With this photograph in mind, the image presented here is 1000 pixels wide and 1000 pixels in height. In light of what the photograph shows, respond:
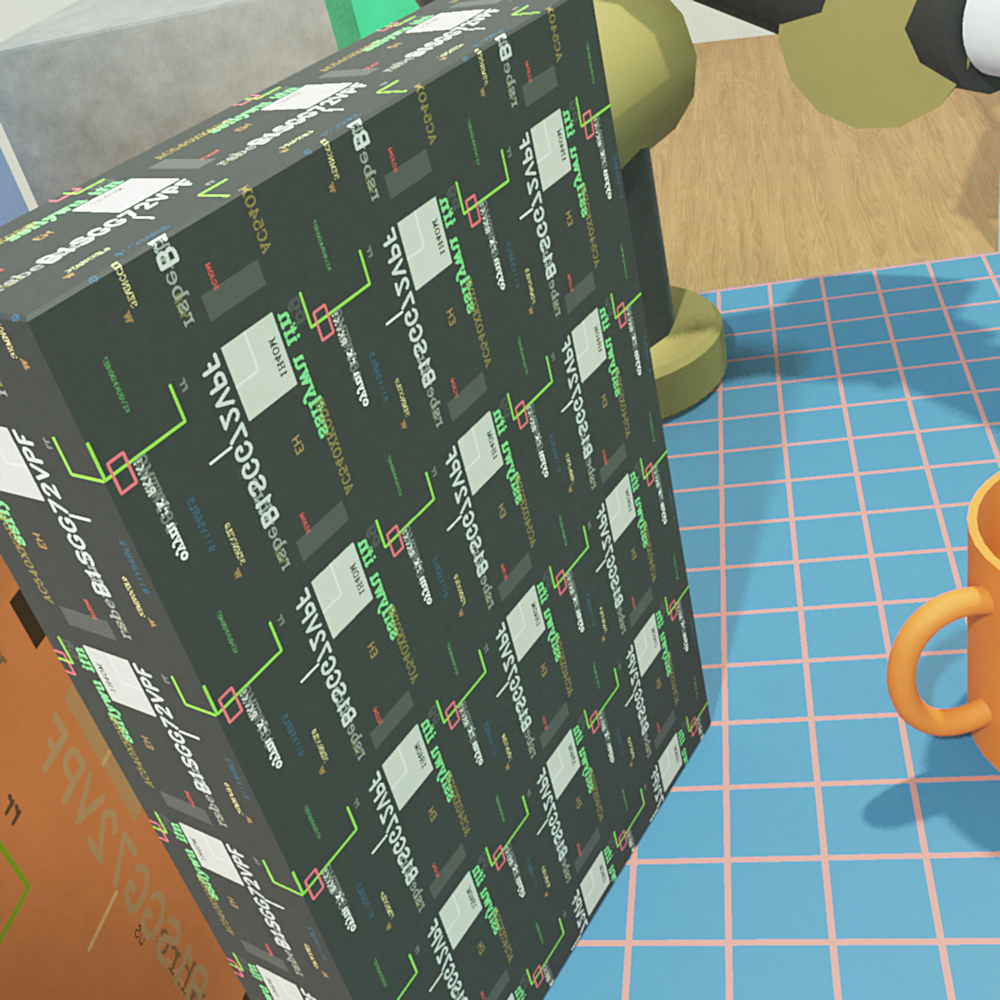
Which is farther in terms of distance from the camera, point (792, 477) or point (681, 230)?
point (681, 230)

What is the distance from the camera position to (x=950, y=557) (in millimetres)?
547

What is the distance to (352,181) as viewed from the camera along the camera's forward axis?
266 millimetres

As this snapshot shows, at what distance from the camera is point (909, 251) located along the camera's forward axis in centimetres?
218.8

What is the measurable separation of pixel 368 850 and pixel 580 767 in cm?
11.1

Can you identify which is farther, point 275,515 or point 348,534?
point 348,534

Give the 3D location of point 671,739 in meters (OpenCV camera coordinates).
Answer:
(0.067, 0.094, 0.461)

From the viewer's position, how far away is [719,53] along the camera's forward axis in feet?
11.644

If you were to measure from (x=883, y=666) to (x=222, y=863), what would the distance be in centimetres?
30.4

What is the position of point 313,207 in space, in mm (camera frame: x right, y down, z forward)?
(-41, -64, 257)

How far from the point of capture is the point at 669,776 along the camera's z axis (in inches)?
18.32

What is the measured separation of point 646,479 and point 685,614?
71mm

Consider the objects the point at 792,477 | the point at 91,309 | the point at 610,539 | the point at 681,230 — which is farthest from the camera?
the point at 681,230

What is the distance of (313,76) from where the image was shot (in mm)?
312

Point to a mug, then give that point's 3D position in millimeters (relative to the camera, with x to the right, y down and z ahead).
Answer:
[978, 638], at (172, 50, 425)

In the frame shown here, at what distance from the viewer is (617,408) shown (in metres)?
0.385

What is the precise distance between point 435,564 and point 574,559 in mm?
74

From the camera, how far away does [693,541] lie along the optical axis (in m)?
0.599
